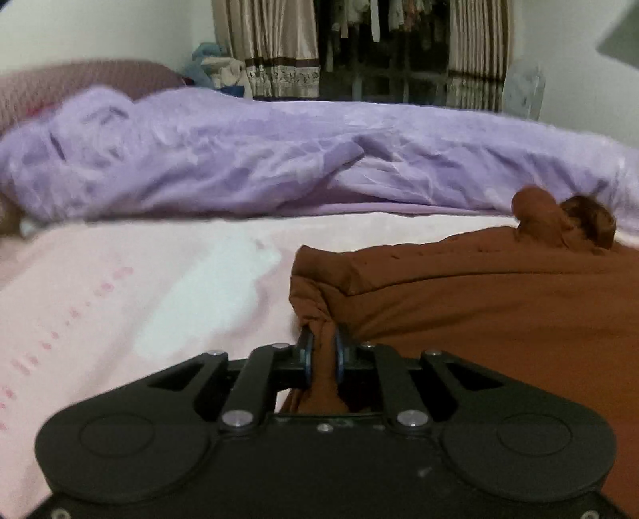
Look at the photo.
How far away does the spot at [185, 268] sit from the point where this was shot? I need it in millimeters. 226
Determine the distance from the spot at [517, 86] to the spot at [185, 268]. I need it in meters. 2.510
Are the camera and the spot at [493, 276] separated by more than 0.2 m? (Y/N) N
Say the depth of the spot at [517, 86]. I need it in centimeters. 163.9
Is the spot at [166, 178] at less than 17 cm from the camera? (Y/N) N
